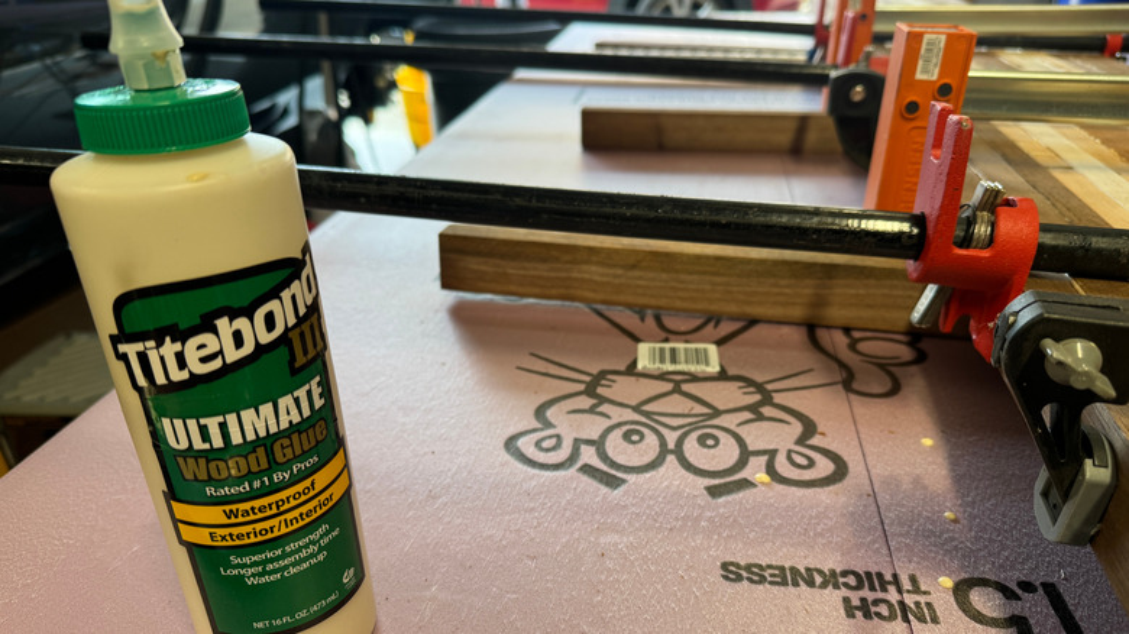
From the viewpoint of this photo, the black steel clamp bar at (x=498, y=57) is 100 cm away.
Out of the orange bar clamp at (x=909, y=106) and point (x=945, y=474), the one further from the camera is the orange bar clamp at (x=909, y=106).
Of point (x=692, y=293) and the clamp screw at (x=967, y=241), the one sitting further away is point (x=692, y=293).
The camera sees point (x=953, y=230) at a depth of 45 cm.
The camera sees point (x=560, y=304) at a depth of 70 cm.
The segment joining the black steel clamp bar at (x=498, y=57) and the clamp screw at (x=967, y=241) has a length of 65 cm.
